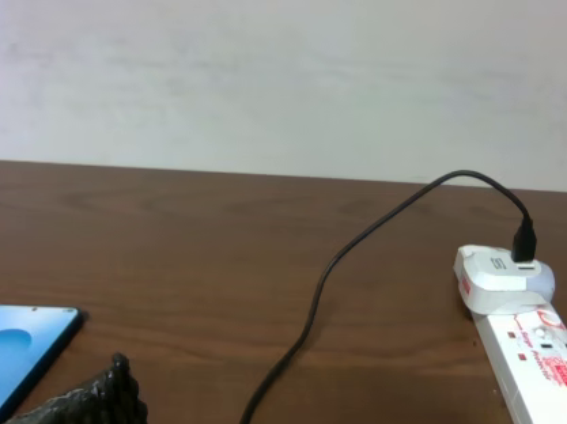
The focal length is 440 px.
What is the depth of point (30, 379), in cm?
29.1
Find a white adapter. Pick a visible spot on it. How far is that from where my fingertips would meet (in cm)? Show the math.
Where the fingertips would meet: at (348, 404), depth ≈ 9.5 cm
White adapter: at (506, 287), depth ≈ 33.1 cm
Forward = object depth − fingertip depth = 33.1 − 9.5 = 23.6 cm
Right of the fingertips ≈ 11.8 cm
Down from the fingertips ≈ -0.1 cm
Straight-line distance = √(forward² + right² + down²) = √(23.6² + 11.8² + (-0.1)²) = 26.4 cm
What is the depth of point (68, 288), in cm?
38.6
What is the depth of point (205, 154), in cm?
60.7
